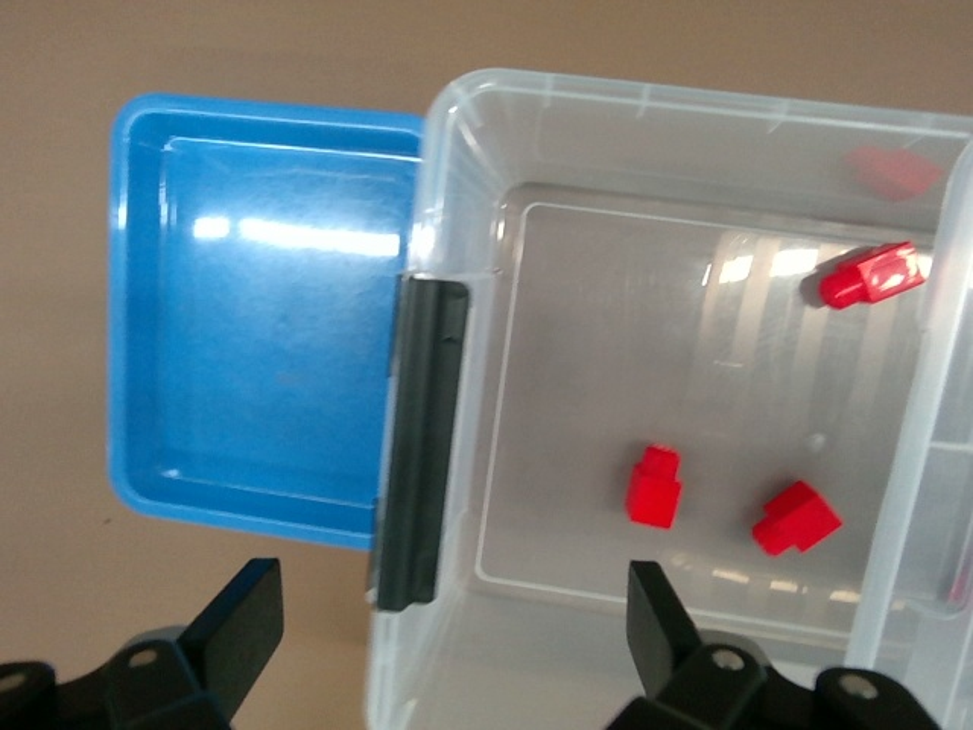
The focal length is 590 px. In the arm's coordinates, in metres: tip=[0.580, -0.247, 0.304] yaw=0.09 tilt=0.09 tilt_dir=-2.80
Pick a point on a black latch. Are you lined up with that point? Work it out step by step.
Black latch: pixel (418, 443)
Spot straight below the gripper: (512, 406)
Offset right in the picture ≈ -0.039 m
Offset up in the picture ≈ 0.010 m, after correcting for the viewing angle (in raw pixels, the point is below the landing spot)
Picture right, in the arm's axes = (cos(yaw), sin(yaw)) = (cos(0.09), sin(0.09)) = (0.996, 0.090)
Picture up, in the arm's axes = (-sin(yaw), cos(yaw)) = (-0.090, 0.996)
Move = offset right × picture right + offset up × picture up = -0.039 × (0.996, 0.090) + 0.010 × (-0.090, 0.996) = (-0.040, 0.006) m
Goal = tip + move = (0.580, -0.247) + (-0.040, 0.006) = (0.540, -0.241) m
Distance to move = √((-0.040)² + 0.006²) = 0.040 m
Lined up (within 0.02 m)? 0.040 ≥ 0.02, so no
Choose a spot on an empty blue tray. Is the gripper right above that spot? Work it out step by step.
Empty blue tray: pixel (259, 335)
Spot straight below the gripper: (512, 406)
Offset right in the picture ≈ -0.207 m
Offset up in the picture ≈ 0.060 m
Picture right, in the arm's axes = (cos(yaw), sin(yaw)) = (cos(0.09), sin(0.09)) = (0.996, 0.090)
Picture up, in the arm's axes = (-sin(yaw), cos(yaw)) = (-0.090, 0.996)
Move = offset right × picture right + offset up × picture up = -0.207 × (0.996, 0.090) + 0.060 × (-0.090, 0.996) = (-0.212, 0.041) m
Goal = tip + move = (0.580, -0.247) + (-0.212, 0.041) = (0.368, -0.206) m
Distance to move = √((-0.212)² + 0.041²) = 0.216 m
Lined up (within 0.02 m)? 0.216 ≥ 0.02, so no
